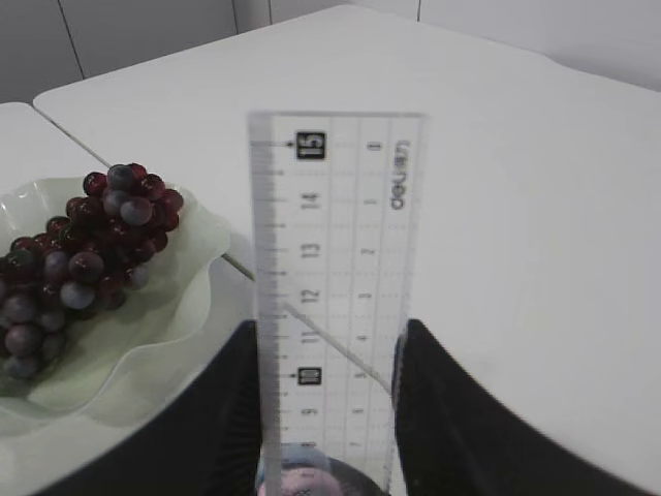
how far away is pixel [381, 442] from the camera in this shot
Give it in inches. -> Around 4.6 in.
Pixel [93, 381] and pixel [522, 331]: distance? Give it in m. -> Just about 0.280 m.
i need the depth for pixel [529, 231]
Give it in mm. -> 431 mm from the camera.
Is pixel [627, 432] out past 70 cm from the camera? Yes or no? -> no
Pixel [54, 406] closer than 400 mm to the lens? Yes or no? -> yes
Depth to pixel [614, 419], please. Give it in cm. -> Around 29.6 cm.
